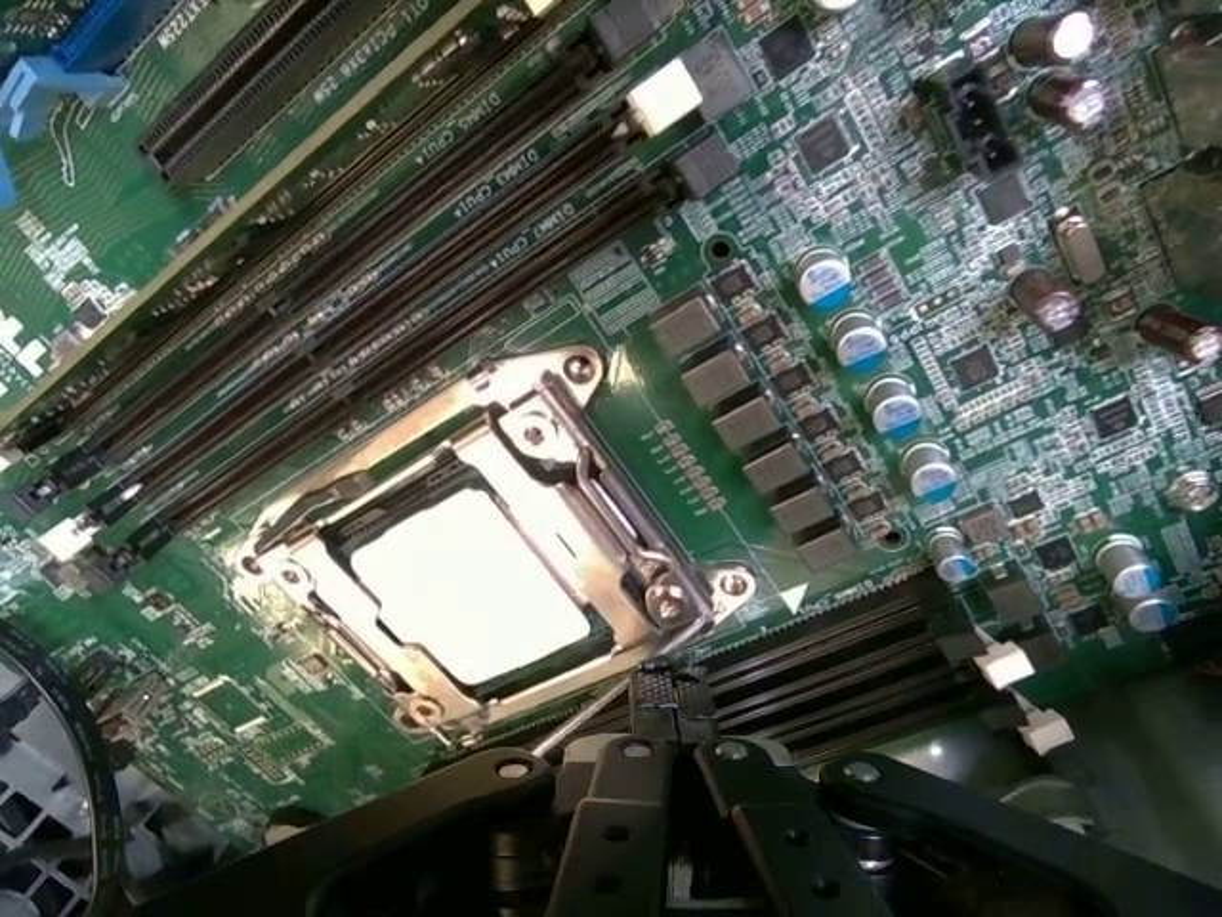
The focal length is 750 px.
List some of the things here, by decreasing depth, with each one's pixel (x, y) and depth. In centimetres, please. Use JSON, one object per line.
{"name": "cylindrical capacitor", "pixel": [949, 554], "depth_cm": 13.9}
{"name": "cylindrical capacitor", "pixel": [1148, 614], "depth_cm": 13.8}
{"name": "black memory slot", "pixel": [361, 325], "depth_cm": 13.8}
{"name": "cylindrical capacitor", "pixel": [1121, 558], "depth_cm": 13.7}
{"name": "black memory slot", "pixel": [375, 234], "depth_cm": 12.9}
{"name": "cylindrical capacitor", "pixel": [928, 469], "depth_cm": 12.9}
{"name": "cylindrical capacitor", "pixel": [892, 404], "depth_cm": 12.4}
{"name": "green motherboard", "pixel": [871, 295], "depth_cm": 12.3}
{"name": "cylindrical capacitor", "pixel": [858, 342], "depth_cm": 11.9}
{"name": "black memory slot", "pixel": [623, 209], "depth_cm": 11.9}
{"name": "cylindrical capacitor", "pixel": [1167, 327], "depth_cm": 11.5}
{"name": "cylindrical capacitor", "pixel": [823, 276], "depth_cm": 11.5}
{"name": "cylindrical capacitor", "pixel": [1043, 297], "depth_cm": 11.1}
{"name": "black memory slot", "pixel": [285, 46], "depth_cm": 11.0}
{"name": "cylindrical capacitor", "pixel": [1070, 100], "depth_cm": 9.7}
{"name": "cylindrical capacitor", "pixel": [1043, 41], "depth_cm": 9.6}

